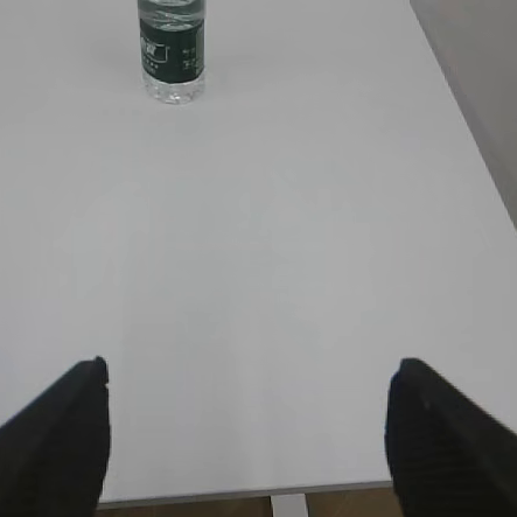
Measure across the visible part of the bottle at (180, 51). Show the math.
Real span ≈ 5.5 cm
Edges: (142, 51), (203, 51)
Span in pixels = 203 − 142 = 61 px
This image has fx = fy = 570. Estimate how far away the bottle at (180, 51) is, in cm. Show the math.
Depth = focal length × real span / span in pixels = 570 × 5.5 / 61 = 51.4 cm
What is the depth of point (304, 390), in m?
0.394
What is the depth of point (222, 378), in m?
0.394
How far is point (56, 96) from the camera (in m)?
0.547
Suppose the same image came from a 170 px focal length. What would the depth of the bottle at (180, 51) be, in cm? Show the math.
Depth = focal length × real span / span in pixels = 170 × 5.5 / 61 = 15.3 cm
